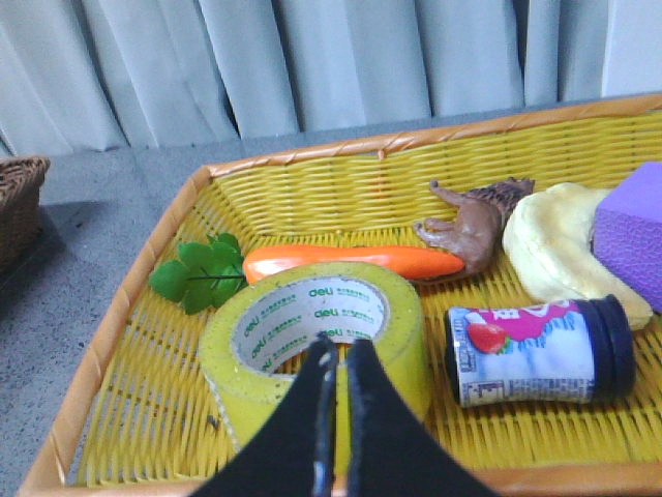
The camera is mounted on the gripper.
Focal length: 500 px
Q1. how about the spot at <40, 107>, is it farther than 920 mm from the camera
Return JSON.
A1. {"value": false}

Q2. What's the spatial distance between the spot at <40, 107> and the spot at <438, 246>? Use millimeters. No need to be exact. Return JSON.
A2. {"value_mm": 582}

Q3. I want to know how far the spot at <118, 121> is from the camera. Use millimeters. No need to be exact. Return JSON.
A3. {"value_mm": 679}

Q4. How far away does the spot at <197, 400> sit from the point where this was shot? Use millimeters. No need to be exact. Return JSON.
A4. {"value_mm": 286}

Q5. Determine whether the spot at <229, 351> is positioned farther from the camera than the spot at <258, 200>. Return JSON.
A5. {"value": false}

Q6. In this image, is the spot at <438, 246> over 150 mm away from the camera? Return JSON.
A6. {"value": true}

